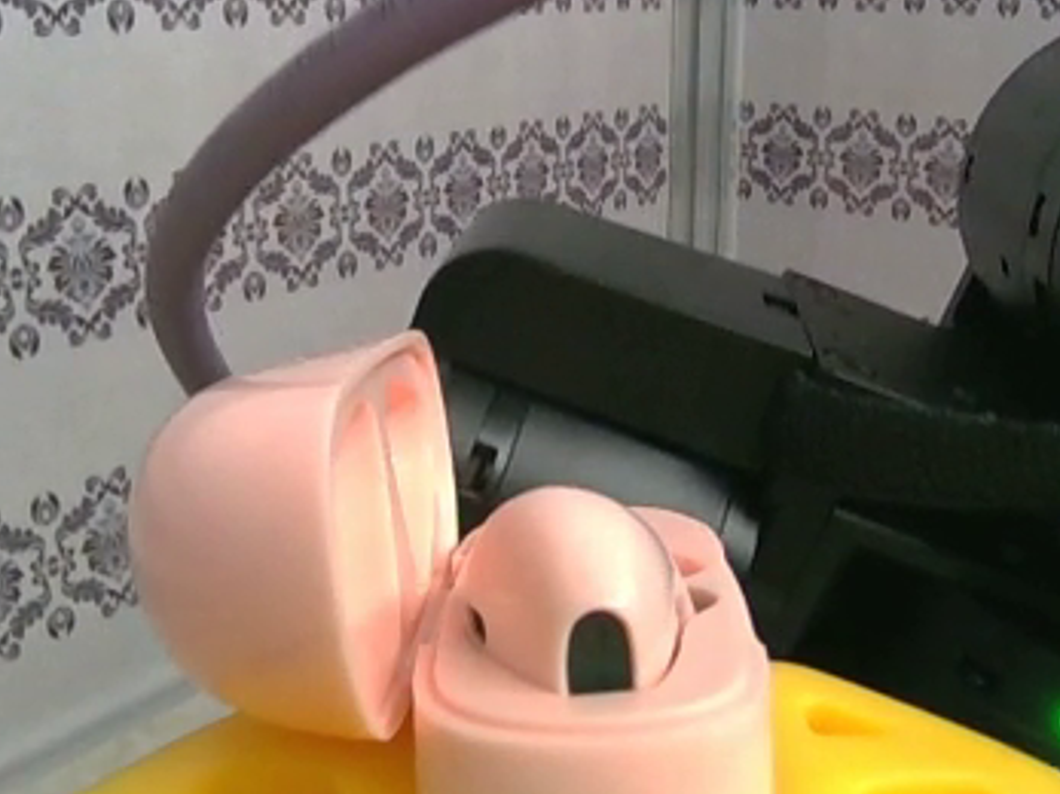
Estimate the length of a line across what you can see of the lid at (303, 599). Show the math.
True size: about 2.1 cm
Edge pixels: (273, 370), (322, 734)
Size in pixels = sqrt((322 - 273)^2 + (734 - 370)^2) = 367 px
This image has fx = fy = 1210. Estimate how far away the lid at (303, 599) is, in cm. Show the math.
Depth = focal length * true size / size in pixels = 1210 * 2.1 / 367 = 6.9 cm
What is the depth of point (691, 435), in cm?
15.5
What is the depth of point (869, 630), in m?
0.163
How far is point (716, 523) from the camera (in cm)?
15.5
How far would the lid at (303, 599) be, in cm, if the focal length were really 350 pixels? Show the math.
Depth = focal length * true size / size in pixels = 350 * 2.1 / 367 = 2.0 cm
